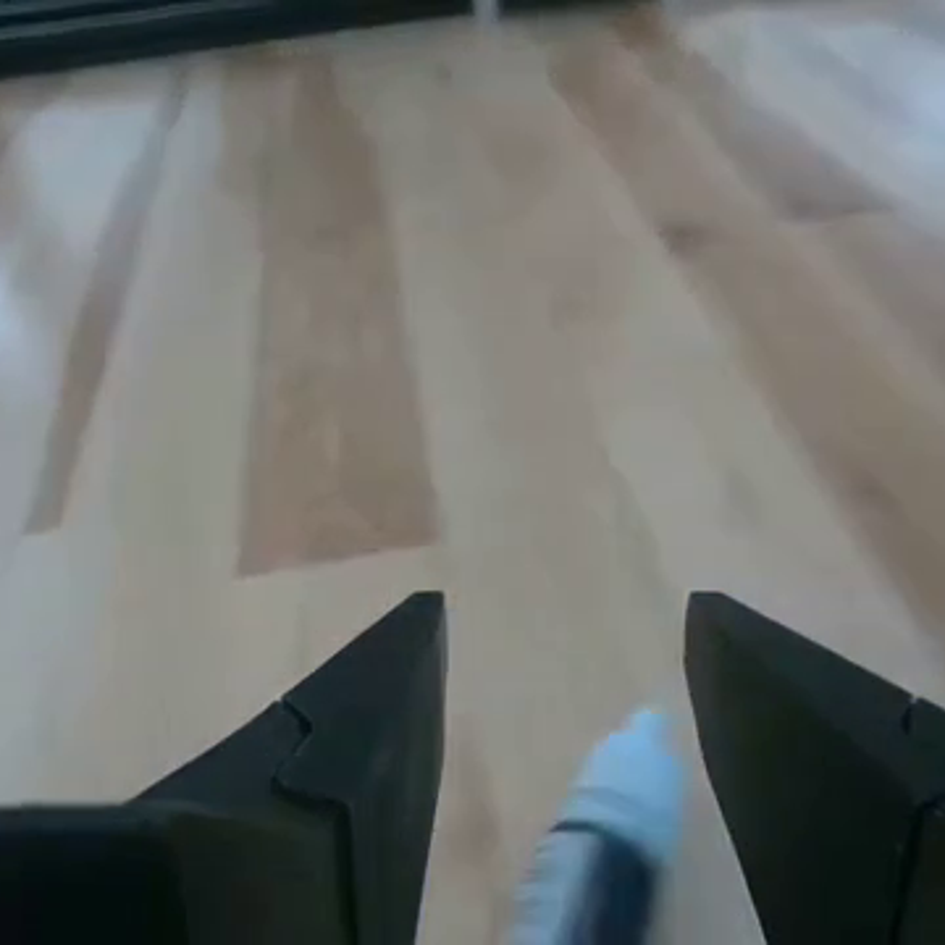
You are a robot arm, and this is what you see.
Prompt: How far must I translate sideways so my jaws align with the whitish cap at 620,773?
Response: 1 centimeter to the right

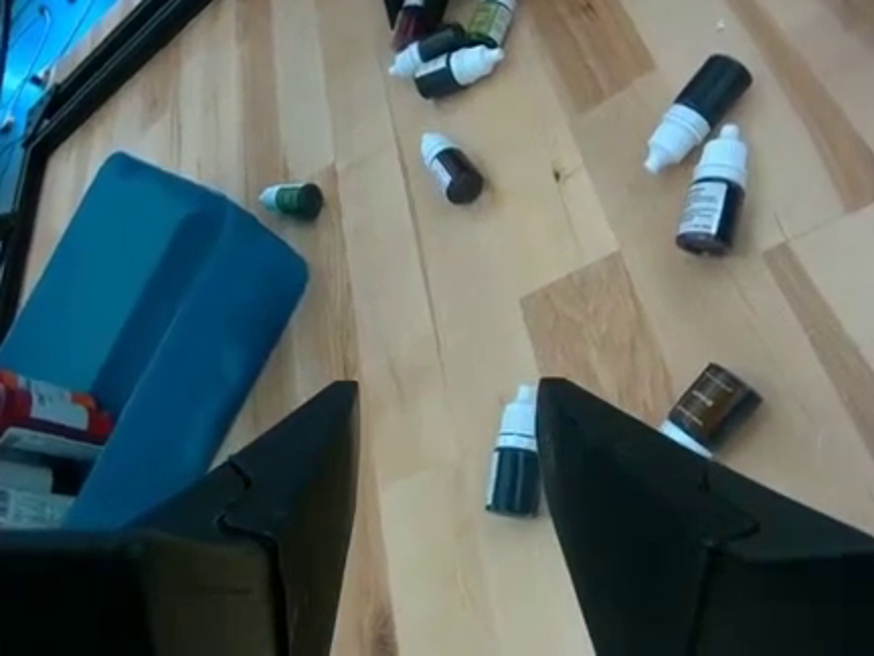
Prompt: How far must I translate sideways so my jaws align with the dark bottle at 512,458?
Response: 3 centimeters to the right

